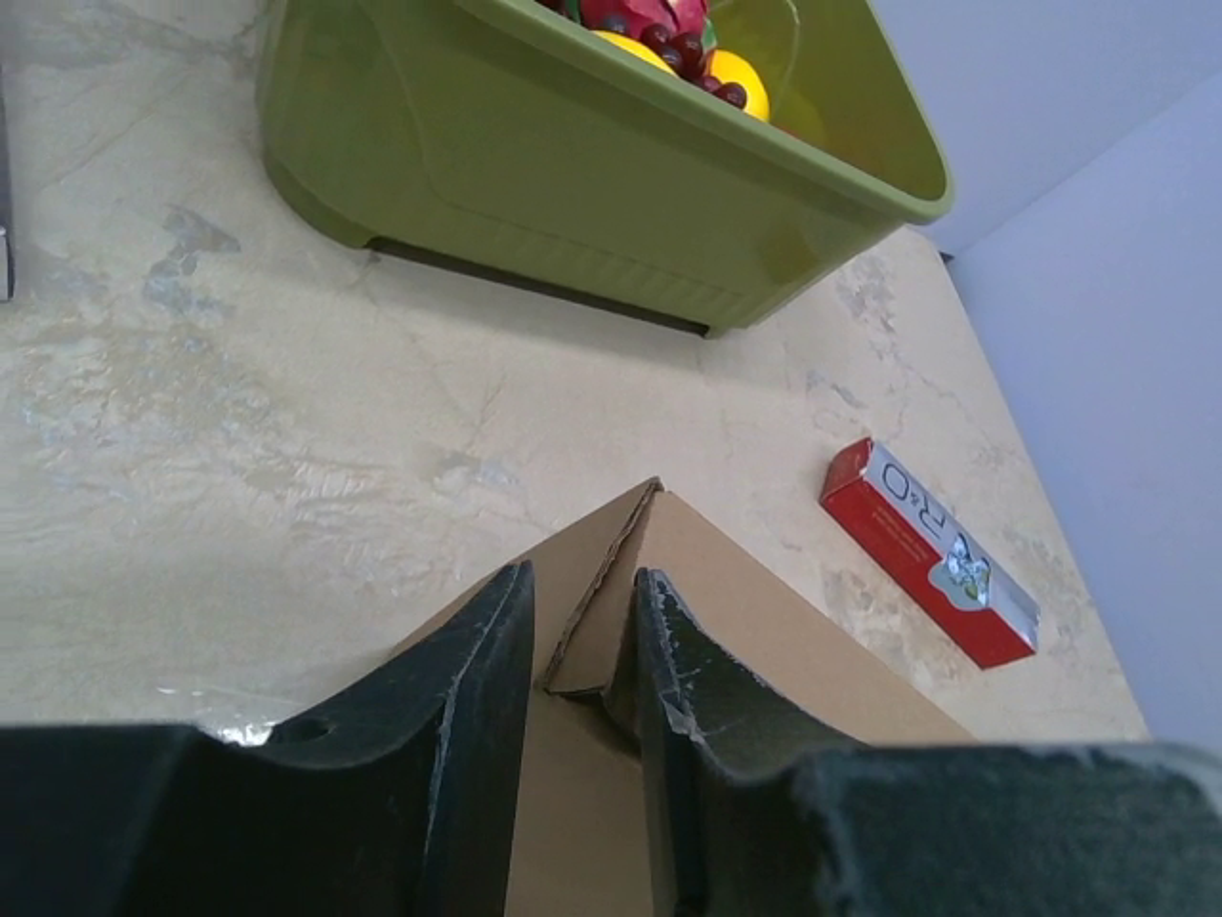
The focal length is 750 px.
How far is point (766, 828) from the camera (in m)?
0.042
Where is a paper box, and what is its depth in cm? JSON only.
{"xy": [579, 841], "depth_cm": 15.5}
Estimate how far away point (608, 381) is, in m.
0.446
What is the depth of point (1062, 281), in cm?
80.0
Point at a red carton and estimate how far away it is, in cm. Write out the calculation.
Position in the image: (881, 505)
Edge pixels: (836, 459), (1028, 656)
Span in the image = √((1028 − 836)² + (656 − 459)²) = 275 px
True span ≈ 19.3 cm
Distance = focal length × true span ÷ span in the image = 750 × 19.3 ÷ 275 = 52.6 cm
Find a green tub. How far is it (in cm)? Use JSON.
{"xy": [478, 132], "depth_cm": 30.9}
